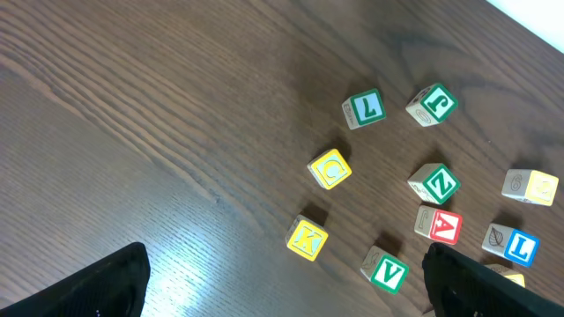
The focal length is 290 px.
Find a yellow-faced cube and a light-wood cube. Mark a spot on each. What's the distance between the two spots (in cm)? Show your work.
Yellow-faced cube: pixel (330, 168), depth: about 27.5 cm
Light-wood cube: pixel (434, 181), depth: about 28.1 cm
Offset across the image: about 10.5 cm
Depth offset = 28.1 - 27.5 = 0.6 cm
Distance = sqrt(offset across the image^2 + depth offset^2) = sqrt(10.5^2 + 0.6^2) = 10.5 cm
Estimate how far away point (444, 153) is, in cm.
31.4
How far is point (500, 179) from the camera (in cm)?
31.8
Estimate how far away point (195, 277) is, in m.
0.292
